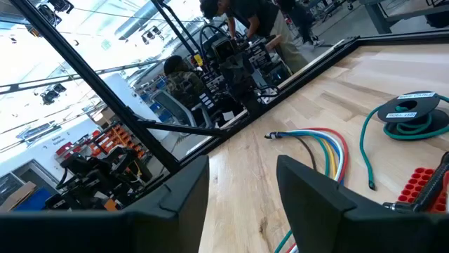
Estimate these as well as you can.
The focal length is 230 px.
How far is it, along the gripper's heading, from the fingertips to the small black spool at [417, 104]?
19.4 centimetres

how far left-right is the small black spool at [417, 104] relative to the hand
right by 24.5 centimetres

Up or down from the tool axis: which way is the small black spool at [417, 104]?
down

